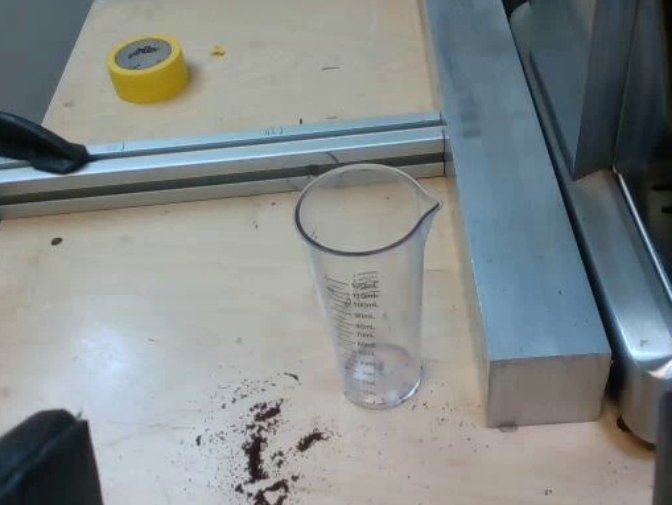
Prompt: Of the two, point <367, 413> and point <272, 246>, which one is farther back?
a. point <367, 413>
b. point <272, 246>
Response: b

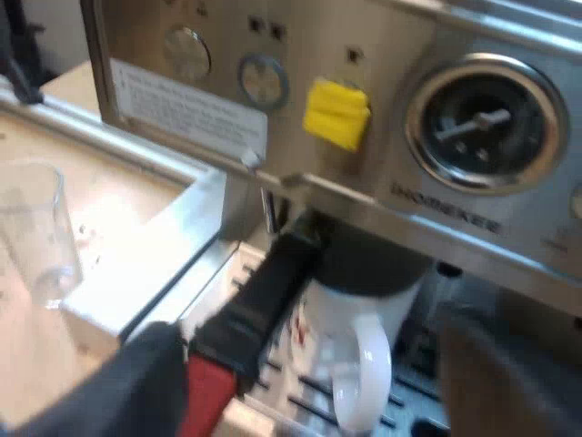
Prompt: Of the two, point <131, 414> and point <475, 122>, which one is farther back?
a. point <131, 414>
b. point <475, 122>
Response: b

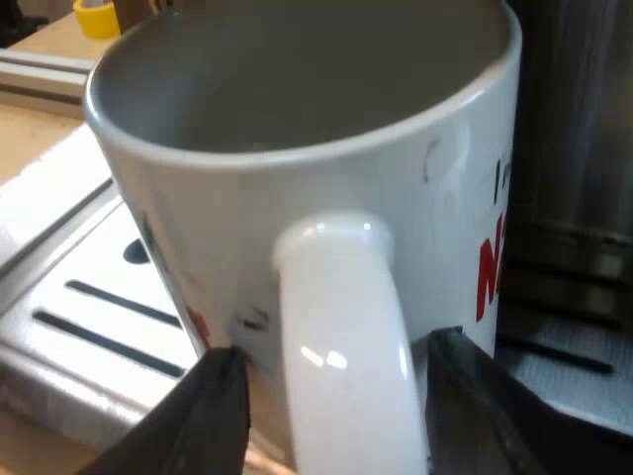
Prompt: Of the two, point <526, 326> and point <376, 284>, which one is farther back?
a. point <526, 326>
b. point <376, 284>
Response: a

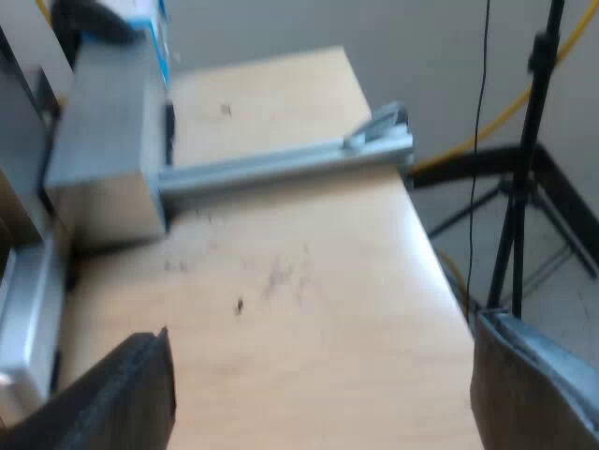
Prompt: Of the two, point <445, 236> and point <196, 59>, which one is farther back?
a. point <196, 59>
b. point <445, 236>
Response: b

